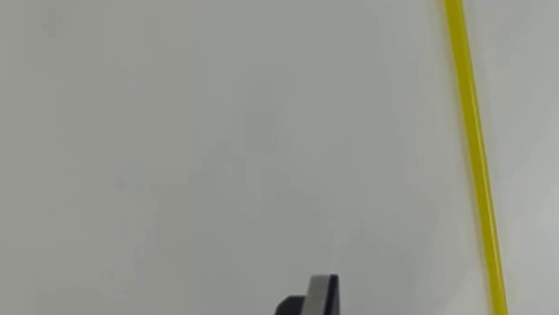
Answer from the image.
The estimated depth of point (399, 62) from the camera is 29 centimeters.
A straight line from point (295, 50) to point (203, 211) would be 9 centimeters long.
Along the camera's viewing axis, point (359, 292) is 33 centimeters out.
